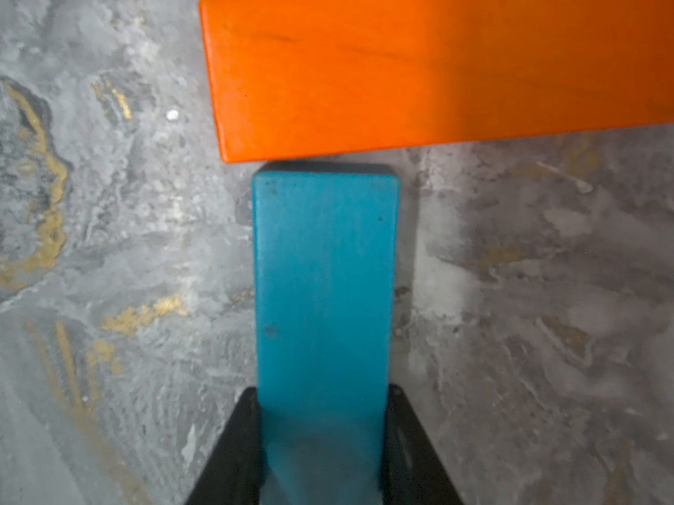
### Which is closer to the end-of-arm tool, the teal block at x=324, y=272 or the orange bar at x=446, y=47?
The teal block

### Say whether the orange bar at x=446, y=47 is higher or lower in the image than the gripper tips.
Higher

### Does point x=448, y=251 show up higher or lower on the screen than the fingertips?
Higher

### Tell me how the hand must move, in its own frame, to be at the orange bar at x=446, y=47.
Right: 0.8 inches; up: 3.2 inches; forward: 0.4 inches

